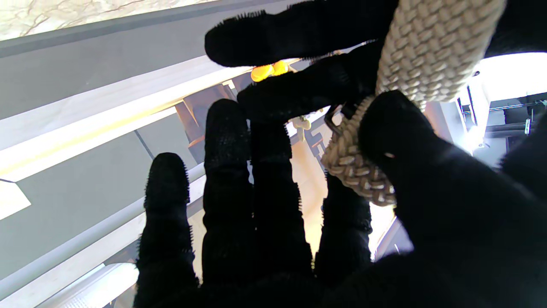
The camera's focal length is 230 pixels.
**Question:** From the camera's point of view, is the surface at (27,69) or the surface at (140,42) farther away? Reply in plain English.
**Answer:** Between the surface at (140,42) and the surface at (27,69), the more distant from the lens is the surface at (140,42).

**Question:** please estimate depth for the surface at (134,183)
I need it in inches. Reply in plain English.
**Answer:** The surface at (134,183) has a depth from the camera of 12.5in.

**Question:** What's the camera depth reading for the surface at (409,114), in inches? Reply in plain English.
**Answer:** The depth of the surface at (409,114) is 2.9in.

**Question:** I want to know how far the surface at (385,111) is from the camera. I need it in inches. Reply in plain English.
**Answer:** The surface at (385,111) lies at roughly 3.0in from the camera.

**Question:** Can you tell how far the surface at (49,242) is from the camera, in inches? Reply in plain English.
**Answer:** The camera is separated from the surface at (49,242) by 10.5in.

**Question:** Can you tell how far the surface at (230,78) is from the camera, in inches? Reply in plain English.
**Answer:** The distance between the lens and the surface at (230,78) is 16.5in.

